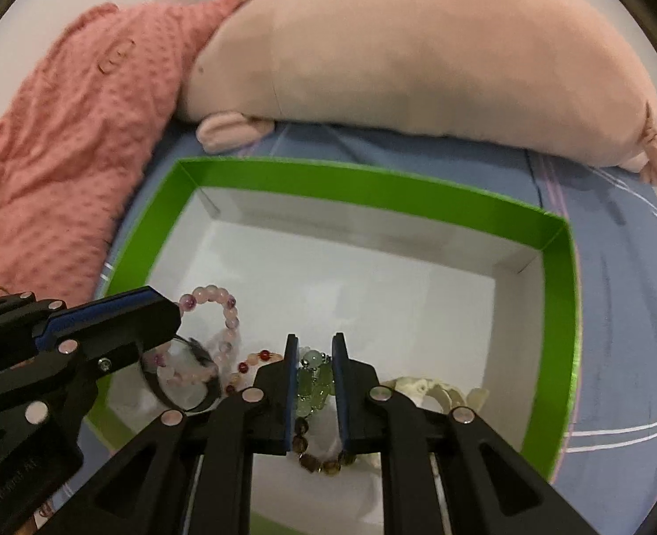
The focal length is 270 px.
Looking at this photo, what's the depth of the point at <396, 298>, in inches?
~7.2 inches
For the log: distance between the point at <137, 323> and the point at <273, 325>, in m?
~0.116 metres
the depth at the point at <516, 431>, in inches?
~4.2 inches
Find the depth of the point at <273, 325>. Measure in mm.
~189 millimetres
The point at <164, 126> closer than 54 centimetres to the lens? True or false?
True
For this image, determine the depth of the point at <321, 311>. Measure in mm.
~188 millimetres
